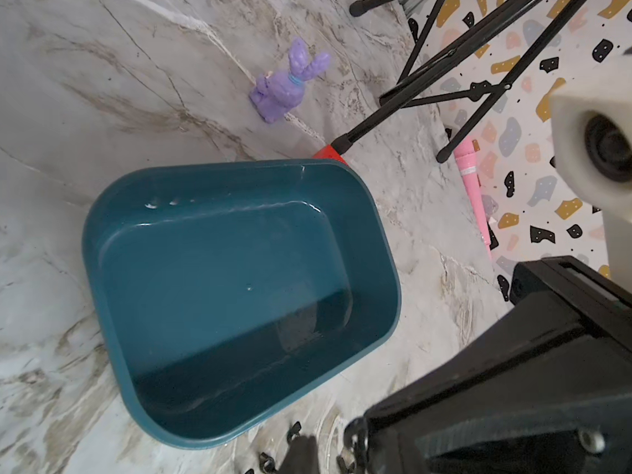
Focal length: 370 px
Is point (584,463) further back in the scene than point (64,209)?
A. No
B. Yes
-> A. No
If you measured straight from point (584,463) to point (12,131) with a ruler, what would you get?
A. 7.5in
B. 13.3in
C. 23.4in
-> B. 13.3in
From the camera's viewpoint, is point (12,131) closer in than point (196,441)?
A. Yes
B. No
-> B. No
